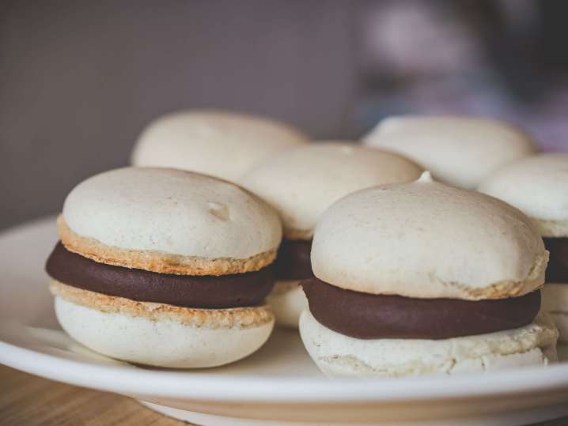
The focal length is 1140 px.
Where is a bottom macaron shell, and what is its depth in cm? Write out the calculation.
Position in the image: (428, 350)
Endpoints: (309, 352), (554, 350)
Span in the image = √((554 - 309)² + (352 - 350)²) = 245 px
True span ≈ 4.5 cm
Distance from the camera = focal length × true span / span in the image = 1140 × 4.5 / 245 = 20.9 cm
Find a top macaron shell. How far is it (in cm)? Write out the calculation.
Position in the image: (429, 244)
Endpoints: (315, 236), (547, 254)
Span in the image = √((547 - 315)² + (254 - 236)²) = 233 px
True span ≈ 4.3 cm
Distance from the camera = focal length × true span / span in the image = 1140 × 4.3 / 233 = 21.0 cm
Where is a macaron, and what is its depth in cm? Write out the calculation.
Position in the image: (426, 284)
Endpoints: (302, 281), (539, 286)
Span in the image = √((539 - 302)² + (286 - 281)²) = 237 px
True span ≈ 4.4 cm
Distance from the camera = focal length × true span / span in the image = 1140 × 4.4 / 237 = 21.2 cm
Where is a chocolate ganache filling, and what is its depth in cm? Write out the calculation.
Position in the image: (413, 314)
Endpoints: (311, 309), (534, 316)
Span in the image = √((534 - 311)² + (316 - 309)²) = 223 px
True span ≈ 4.1 cm
Distance from the camera = focal length × true span / span in the image = 1140 × 4.1 / 223 = 21.0 cm
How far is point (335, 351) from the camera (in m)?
0.217
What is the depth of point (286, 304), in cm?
25.5
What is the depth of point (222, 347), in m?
0.230
